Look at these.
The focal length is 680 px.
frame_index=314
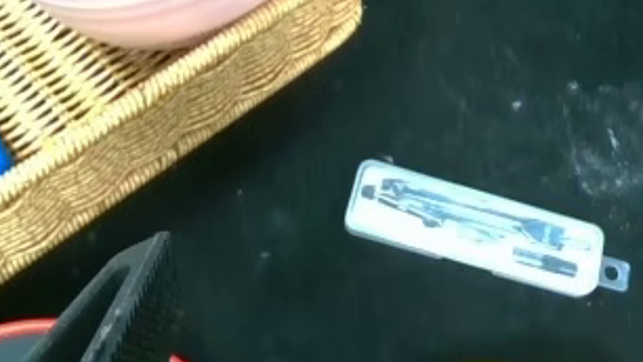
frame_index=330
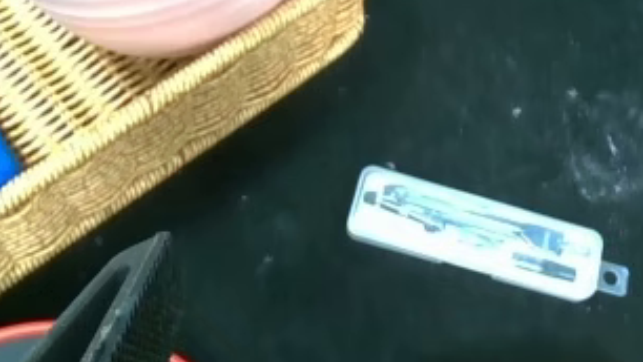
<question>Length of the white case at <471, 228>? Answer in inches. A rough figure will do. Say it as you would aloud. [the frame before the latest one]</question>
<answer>six inches</answer>
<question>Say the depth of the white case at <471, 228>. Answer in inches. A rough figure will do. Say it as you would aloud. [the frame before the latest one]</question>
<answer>thirteen inches</answer>
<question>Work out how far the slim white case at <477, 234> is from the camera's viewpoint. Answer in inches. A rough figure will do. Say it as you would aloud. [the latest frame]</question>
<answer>thirteen inches</answer>
